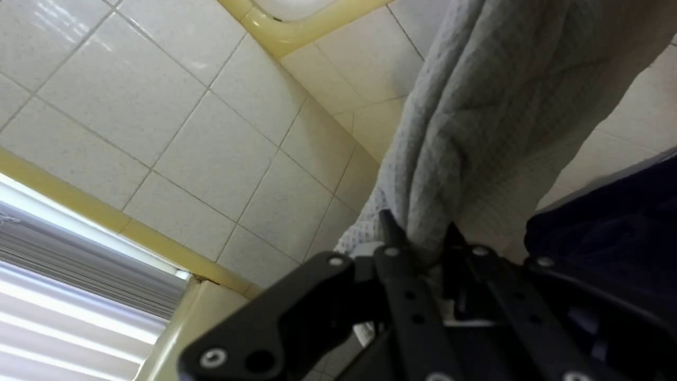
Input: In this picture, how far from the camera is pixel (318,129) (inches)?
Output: The depth is 21.1 in.
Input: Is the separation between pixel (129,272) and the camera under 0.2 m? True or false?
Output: False
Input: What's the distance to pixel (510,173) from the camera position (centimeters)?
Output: Its depth is about 15.2 cm.
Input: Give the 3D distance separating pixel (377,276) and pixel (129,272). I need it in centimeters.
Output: Just about 34.8 cm.
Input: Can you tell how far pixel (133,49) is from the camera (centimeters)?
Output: 37.5 cm or so.
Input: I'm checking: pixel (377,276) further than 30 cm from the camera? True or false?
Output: False
